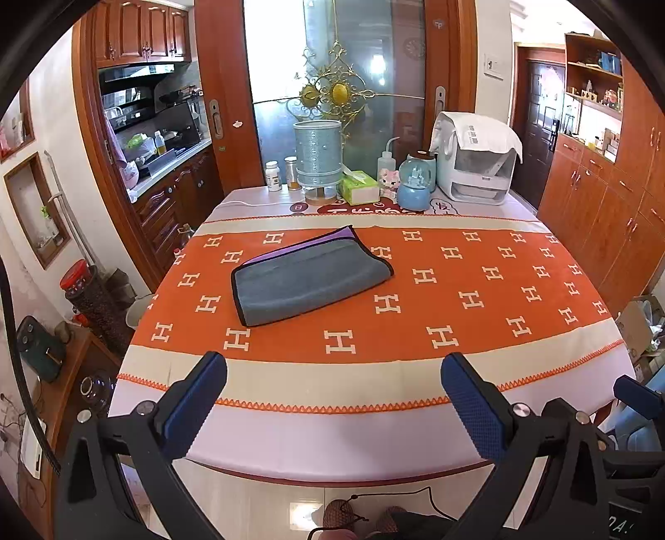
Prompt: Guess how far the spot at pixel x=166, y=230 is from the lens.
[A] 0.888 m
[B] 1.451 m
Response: B

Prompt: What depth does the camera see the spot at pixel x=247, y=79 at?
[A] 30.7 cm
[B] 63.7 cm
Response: B

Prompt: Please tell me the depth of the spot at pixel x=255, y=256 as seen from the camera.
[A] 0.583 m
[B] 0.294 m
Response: A

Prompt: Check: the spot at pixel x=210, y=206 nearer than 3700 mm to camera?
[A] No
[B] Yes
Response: B

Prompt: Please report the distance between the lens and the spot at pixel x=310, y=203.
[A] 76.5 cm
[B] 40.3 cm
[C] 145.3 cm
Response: A

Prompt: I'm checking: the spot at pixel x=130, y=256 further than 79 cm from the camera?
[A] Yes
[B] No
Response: A

